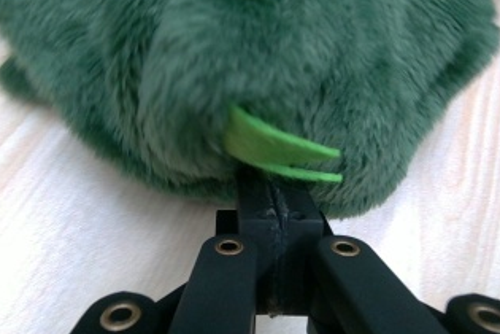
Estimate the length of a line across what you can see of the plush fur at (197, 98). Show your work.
Actual span: about 14.4 cm
Endpoints: (24, 98), (453, 98)
Span in pixels = 453 - 24 = 429 px
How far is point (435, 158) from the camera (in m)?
0.142
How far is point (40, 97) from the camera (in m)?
0.129
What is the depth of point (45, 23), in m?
0.088
